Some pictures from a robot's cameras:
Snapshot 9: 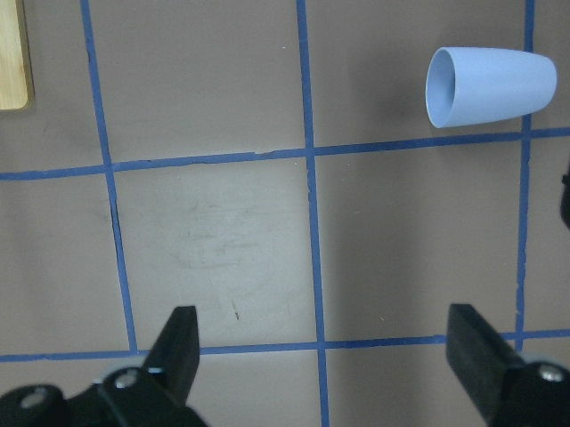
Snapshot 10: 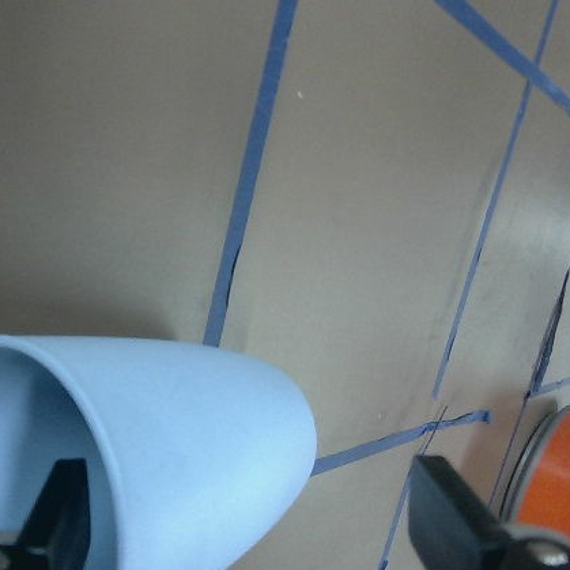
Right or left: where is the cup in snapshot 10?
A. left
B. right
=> A
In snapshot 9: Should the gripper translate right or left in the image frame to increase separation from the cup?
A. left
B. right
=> A
